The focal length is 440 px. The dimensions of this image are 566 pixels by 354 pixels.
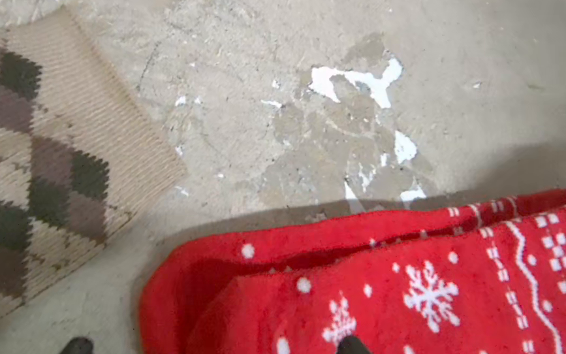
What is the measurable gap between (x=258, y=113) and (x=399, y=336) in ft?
0.298

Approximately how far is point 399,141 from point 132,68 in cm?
12.9

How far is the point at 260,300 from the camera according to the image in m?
0.139

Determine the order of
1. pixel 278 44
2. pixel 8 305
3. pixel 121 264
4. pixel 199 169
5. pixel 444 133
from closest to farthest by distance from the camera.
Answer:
pixel 8 305, pixel 121 264, pixel 199 169, pixel 278 44, pixel 444 133

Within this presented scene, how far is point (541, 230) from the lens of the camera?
0.676 feet

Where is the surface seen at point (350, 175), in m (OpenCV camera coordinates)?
(0.027, -0.002, 0.197)

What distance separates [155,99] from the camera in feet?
0.518

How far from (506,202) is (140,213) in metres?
0.178

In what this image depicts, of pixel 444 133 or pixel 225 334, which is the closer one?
pixel 225 334

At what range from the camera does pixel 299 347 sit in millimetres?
141

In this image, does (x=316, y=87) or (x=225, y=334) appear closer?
(x=225, y=334)

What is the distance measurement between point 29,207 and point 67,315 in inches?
1.26

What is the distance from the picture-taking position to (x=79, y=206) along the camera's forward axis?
13.4cm

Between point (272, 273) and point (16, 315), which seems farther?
point (272, 273)

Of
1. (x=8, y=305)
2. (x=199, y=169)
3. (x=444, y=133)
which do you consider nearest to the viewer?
(x=8, y=305)

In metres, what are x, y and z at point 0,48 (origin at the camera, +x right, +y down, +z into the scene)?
(-0.091, -0.039, 0.127)

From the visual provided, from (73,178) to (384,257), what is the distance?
0.113 m

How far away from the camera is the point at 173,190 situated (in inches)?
6.02

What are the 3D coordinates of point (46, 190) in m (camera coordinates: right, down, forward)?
(-0.074, 0.004, 0.129)

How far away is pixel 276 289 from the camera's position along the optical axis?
143mm

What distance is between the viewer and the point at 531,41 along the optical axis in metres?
0.313

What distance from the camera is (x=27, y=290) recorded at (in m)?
0.121
